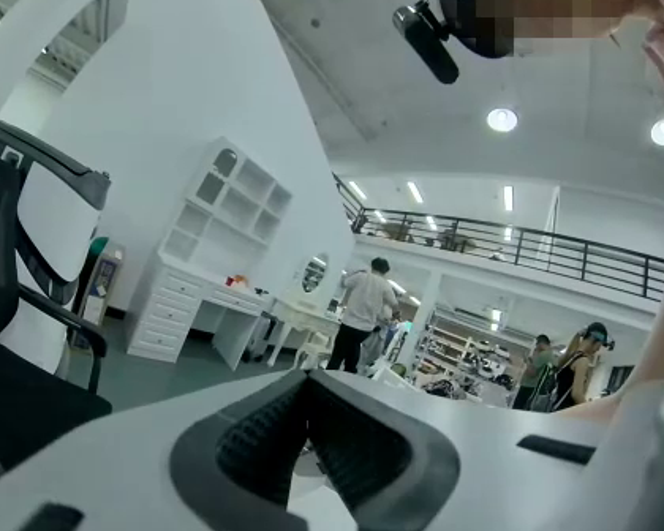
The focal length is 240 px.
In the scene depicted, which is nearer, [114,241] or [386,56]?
[114,241]

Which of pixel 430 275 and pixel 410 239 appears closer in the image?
pixel 430 275

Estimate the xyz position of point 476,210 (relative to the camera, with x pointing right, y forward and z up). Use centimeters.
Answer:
(444.9, 672.7, 161.4)

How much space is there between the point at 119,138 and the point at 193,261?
122.2 centimetres

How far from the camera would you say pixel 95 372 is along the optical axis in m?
0.472

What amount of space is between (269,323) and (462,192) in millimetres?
6454

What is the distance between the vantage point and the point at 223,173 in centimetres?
185.2

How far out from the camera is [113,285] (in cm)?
107.7

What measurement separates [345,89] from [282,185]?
4.714 metres

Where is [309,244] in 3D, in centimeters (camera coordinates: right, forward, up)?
(-29.8, 309.3, 28.0)

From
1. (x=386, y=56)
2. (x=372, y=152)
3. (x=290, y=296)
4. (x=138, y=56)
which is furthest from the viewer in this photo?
(x=372, y=152)

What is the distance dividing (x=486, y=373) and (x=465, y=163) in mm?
4618

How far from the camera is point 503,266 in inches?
152.14

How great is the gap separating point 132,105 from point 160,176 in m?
0.644

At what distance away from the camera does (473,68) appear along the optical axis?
3.437m

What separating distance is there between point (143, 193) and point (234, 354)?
1.676 meters

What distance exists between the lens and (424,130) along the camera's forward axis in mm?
5541

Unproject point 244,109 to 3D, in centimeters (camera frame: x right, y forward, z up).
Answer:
(-83.2, 196.7, 153.8)

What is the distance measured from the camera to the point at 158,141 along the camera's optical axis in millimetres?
1503

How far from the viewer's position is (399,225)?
6.064 metres

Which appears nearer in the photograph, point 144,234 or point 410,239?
point 144,234

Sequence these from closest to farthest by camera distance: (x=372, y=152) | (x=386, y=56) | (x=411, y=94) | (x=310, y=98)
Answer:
(x=386, y=56), (x=411, y=94), (x=310, y=98), (x=372, y=152)

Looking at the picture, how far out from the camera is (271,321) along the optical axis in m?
2.470
